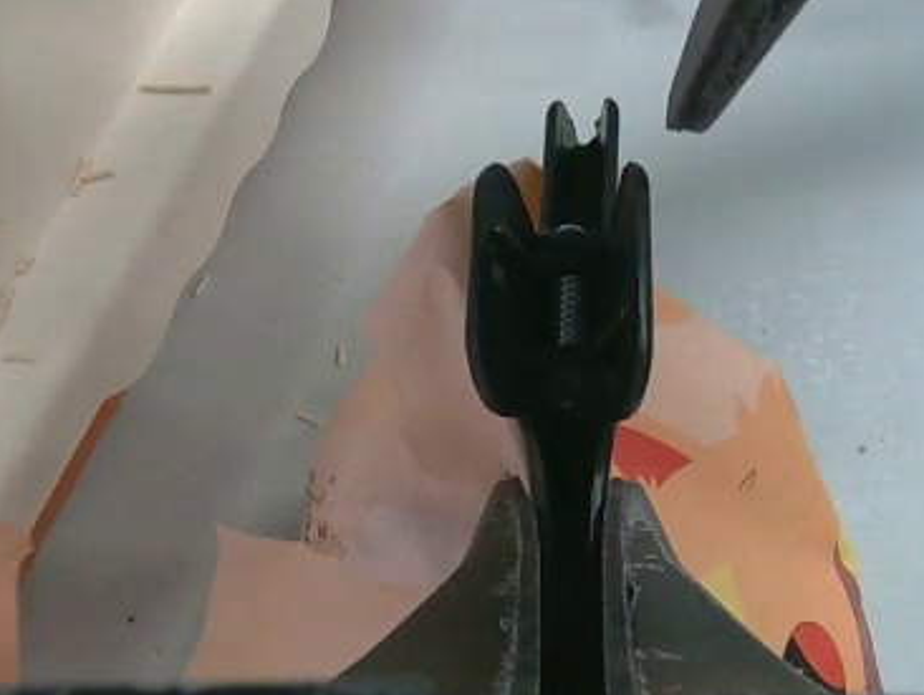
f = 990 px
- What is the forward (approach-axis) distance from the jaw tips to the black clip? Tell me briefly.
- About 0.015 meters along the axis.
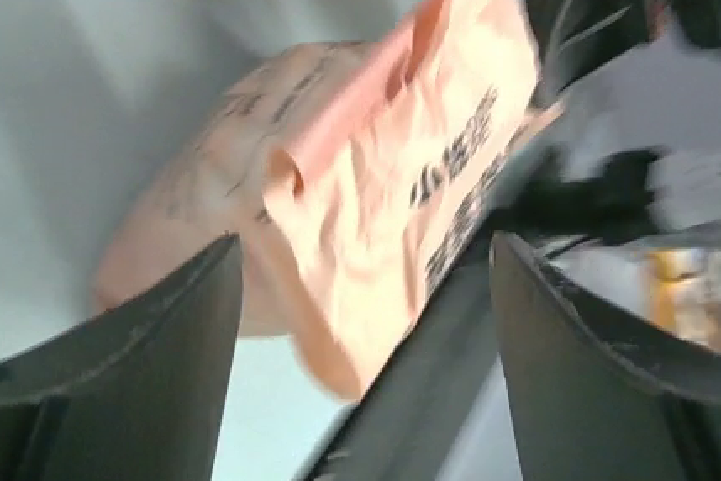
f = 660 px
- What is the forward (approach-axis) distance from the jaw tips to the pink bag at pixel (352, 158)? Tell me briefly.
- About 0.046 meters along the axis.
